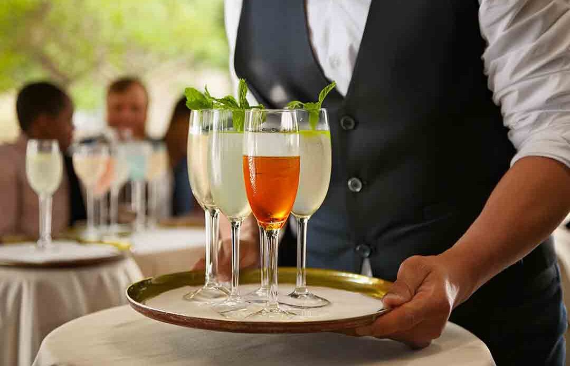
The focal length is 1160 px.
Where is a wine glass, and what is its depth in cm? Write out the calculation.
Position in the image: (271, 183)
Edges: (271, 109), (272, 317)
Apparent size = √((272 − 271)² + (317 − 109)²) = 208 px
Physical size ≈ 22.9 cm
Depth = focal length × physical size ÷ apparent size = 1160 × 22.9 ÷ 208 = 127.7 cm
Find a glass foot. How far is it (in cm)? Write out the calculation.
Position in the image: (304, 300)
Edges: (279, 298), (330, 301)
Apparent size = √((330 − 279)² + (301 − 298)²) = 51 px
Physical size ≈ 6.0 cm
Depth = focal length × physical size ÷ apparent size = 1160 × 6.0 ÷ 51 = 136.5 cm
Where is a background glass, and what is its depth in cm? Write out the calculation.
Position in the image: (205, 202)
Edges: (198, 112), (211, 301)
Apparent size = √((211 − 198)² + (301 − 112)²) = 189 px
Physical size ≈ 22.9 cm
Depth = focal length × physical size ÷ apparent size = 1160 × 22.9 ÷ 189 = 140.6 cm
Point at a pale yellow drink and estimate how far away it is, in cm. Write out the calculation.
Position in the image: (228, 174)
Edges: (223, 131), (234, 218)
Apparent size = √((234 − 223)² + (218 − 131)²) = 88 px
Physical size ≈ 10.0 cm
Depth = focal length × physical size ÷ apparent size = 1160 × 10.0 ÷ 88 = 131.8 cm
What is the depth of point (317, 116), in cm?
134.9
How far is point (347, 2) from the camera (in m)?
1.644
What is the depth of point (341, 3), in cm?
165.2
